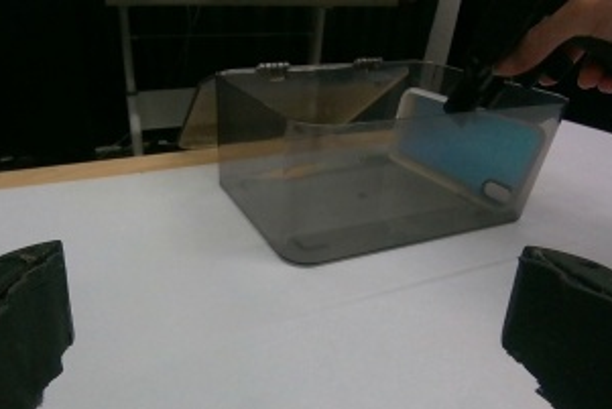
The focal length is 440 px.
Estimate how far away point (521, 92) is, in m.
0.344
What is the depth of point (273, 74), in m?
0.390
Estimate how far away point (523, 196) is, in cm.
34.9
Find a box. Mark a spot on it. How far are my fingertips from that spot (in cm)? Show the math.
Where the fingertips would meet: at (286, 270), depth: about 11.2 cm
Box: at (360, 173), depth: about 27.5 cm
Forward = object depth - fingertip depth = 27.5 - 11.2 = 16.3 cm
Right of the fingertips: about 6.2 cm
Down from the fingertips: about -5.0 cm
Straight-line distance = sqrt(forward^2 + right^2 + down^2) = sqrt(16.3^2 + 6.2^2 + (-5.0)^2) = 18.1 cm
